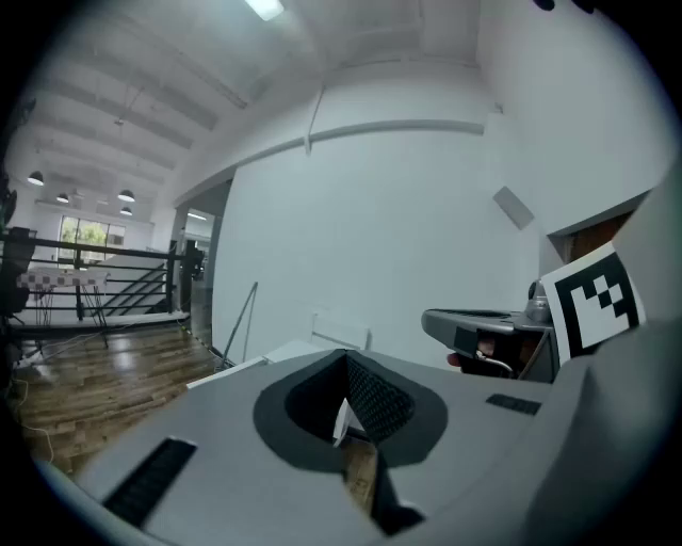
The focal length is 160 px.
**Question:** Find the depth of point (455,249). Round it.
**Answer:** 70 centimeters

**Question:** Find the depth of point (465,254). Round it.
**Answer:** 68 centimeters

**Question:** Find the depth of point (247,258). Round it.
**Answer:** 122 centimeters

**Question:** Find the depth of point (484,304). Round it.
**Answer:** 63 centimeters

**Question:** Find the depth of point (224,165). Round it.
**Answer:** 148 centimeters

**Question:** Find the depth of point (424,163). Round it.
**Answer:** 77 centimeters

